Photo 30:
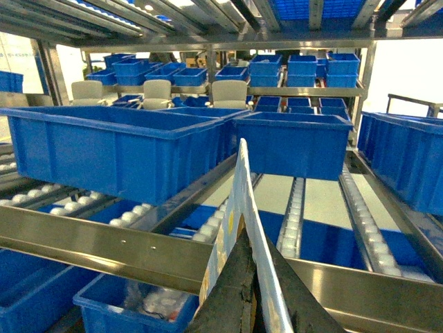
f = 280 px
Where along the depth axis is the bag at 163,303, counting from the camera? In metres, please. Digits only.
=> 1.007
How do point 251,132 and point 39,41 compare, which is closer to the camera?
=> point 251,132
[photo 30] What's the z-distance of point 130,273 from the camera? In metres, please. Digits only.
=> 0.490
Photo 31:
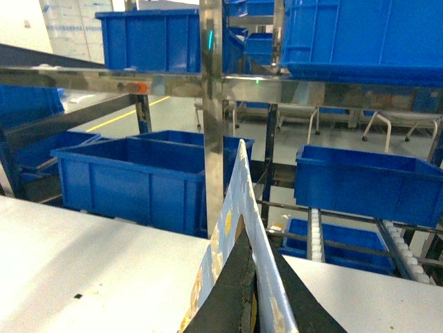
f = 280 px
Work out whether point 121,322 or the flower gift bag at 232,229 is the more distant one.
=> point 121,322
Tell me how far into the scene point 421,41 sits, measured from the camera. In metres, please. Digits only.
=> 0.365
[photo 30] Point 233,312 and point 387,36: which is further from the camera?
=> point 387,36
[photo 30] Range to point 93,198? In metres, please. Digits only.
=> 0.645
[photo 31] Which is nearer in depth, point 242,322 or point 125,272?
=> point 242,322
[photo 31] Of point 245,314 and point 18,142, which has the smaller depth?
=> point 245,314
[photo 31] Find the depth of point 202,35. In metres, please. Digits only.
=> 0.440
